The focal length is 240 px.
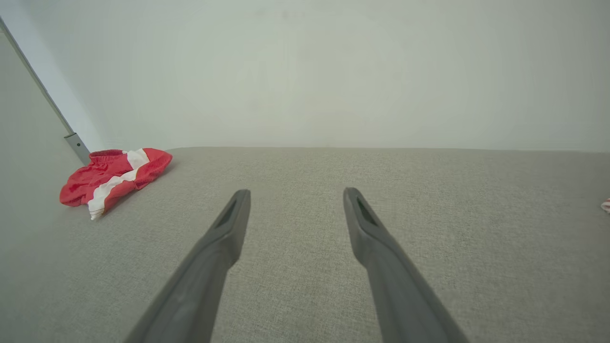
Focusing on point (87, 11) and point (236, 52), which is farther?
point (87, 11)

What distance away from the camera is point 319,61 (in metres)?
0.531

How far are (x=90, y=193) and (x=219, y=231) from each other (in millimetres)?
476

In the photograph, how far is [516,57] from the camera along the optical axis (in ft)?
1.353

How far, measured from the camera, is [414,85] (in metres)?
0.494

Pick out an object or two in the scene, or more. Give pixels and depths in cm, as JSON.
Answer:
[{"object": "shorts", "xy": [115, 176], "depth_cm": 44.3}]

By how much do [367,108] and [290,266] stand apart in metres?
0.448

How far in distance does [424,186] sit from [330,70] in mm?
369

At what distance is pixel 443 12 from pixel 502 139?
0.951 feet

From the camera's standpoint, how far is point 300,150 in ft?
1.575

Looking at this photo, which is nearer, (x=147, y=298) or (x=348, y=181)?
(x=147, y=298)

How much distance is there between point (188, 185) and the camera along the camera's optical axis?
0.402 metres

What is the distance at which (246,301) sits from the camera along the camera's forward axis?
8.44 inches

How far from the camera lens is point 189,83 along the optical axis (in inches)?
26.55

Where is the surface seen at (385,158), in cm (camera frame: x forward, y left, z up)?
(38.5, -12.9, 5.0)

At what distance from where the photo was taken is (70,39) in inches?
28.32

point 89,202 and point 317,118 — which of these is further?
point 317,118

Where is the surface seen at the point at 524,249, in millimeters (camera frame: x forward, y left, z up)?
(205, -199, -56)
